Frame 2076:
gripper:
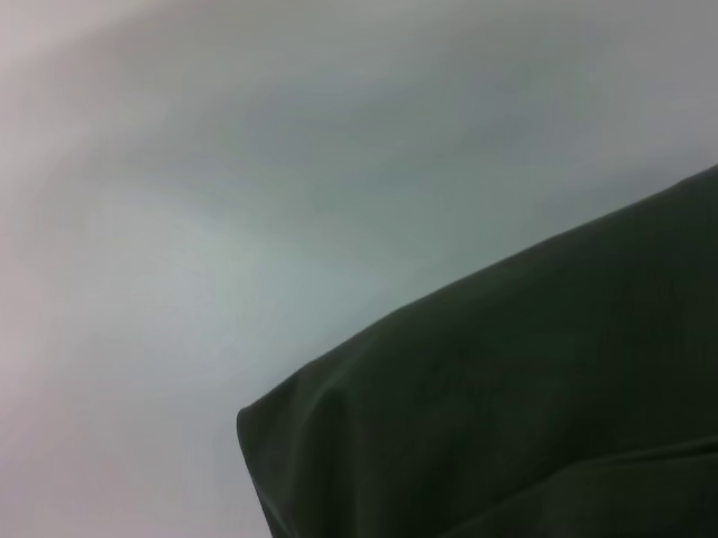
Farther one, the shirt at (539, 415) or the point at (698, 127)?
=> point at (698, 127)
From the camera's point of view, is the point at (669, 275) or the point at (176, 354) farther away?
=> point at (176, 354)
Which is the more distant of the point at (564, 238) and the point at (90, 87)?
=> point at (90, 87)
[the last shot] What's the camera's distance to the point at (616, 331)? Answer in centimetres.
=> 23.4
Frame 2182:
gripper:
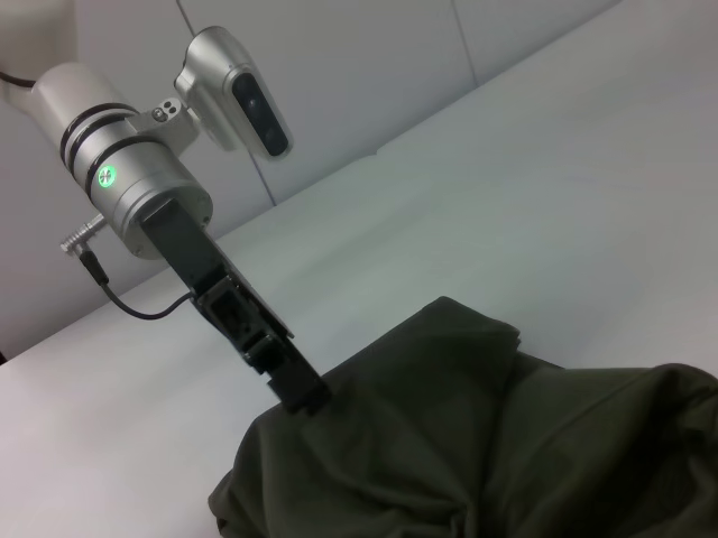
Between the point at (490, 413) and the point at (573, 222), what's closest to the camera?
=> point at (490, 413)
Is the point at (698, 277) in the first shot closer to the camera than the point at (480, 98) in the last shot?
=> Yep.
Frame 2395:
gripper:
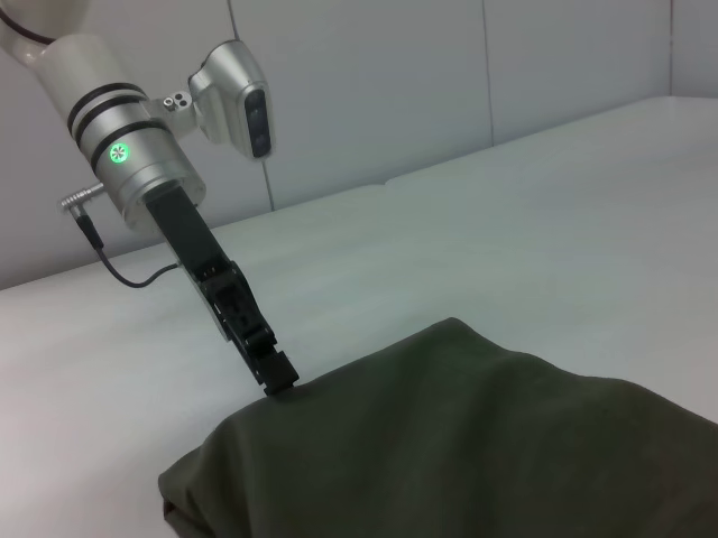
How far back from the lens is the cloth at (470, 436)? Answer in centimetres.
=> 39.2
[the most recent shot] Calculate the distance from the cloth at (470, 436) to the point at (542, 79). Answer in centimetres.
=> 86.6
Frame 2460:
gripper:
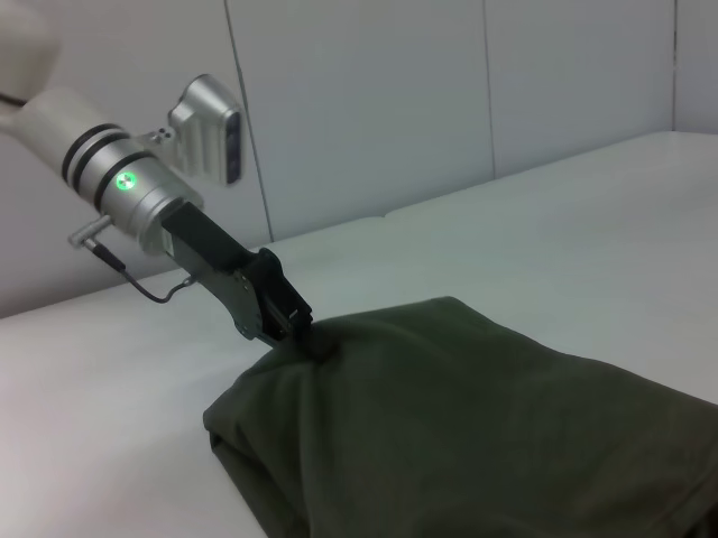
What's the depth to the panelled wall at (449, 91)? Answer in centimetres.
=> 102.8
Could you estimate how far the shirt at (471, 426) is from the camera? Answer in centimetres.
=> 43.9
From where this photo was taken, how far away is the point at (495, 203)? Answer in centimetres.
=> 95.7
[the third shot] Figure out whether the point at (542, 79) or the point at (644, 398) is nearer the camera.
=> point at (644, 398)
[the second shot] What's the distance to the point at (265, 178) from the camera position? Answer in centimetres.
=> 97.3
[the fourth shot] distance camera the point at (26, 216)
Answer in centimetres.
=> 81.2
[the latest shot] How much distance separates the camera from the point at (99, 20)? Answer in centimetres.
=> 79.6
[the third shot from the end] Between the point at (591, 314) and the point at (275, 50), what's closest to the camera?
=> point at (591, 314)
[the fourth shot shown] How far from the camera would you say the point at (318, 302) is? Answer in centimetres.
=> 70.2
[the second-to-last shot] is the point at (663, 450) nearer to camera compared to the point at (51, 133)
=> Yep.
